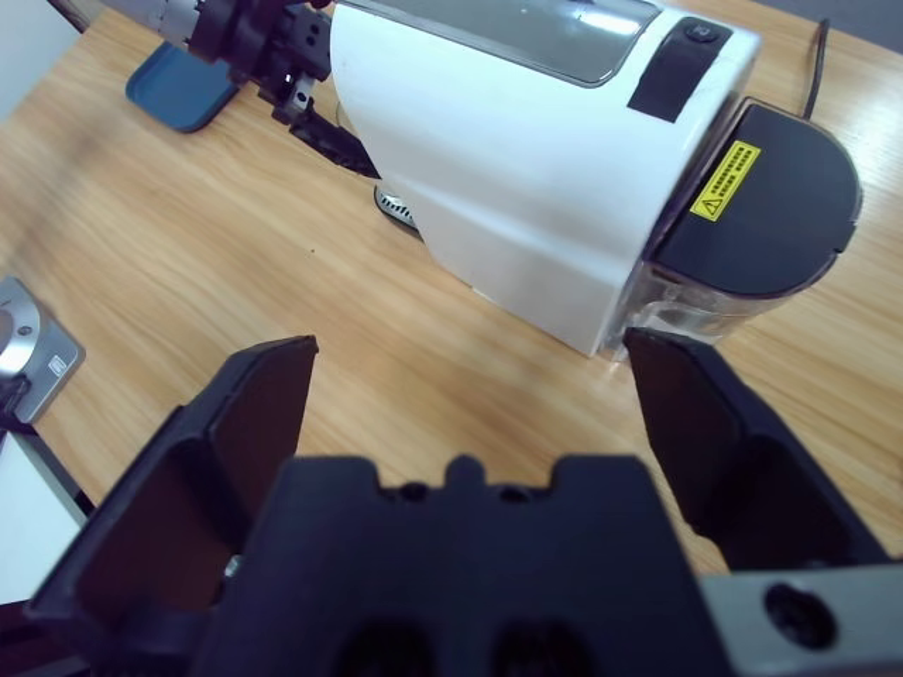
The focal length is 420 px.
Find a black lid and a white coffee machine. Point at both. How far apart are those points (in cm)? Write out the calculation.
Black lid: at (771, 196), depth ~ 19.3 cm
White coffee machine: at (524, 154), depth ~ 19.2 cm
Offset in the image plane ~ 11.6 cm
Depth offset = 19.3 - 19.2 = 0.1 cm
Distance = sqrt(offset in the image plane**2 + depth offset**2) = sqrt(11.6**2 + 0.1**2) = 11.6 cm
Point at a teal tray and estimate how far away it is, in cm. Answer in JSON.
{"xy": [177, 71], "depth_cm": 54.9}
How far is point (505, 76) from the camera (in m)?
0.178
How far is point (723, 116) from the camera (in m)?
0.180
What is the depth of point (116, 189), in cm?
51.3
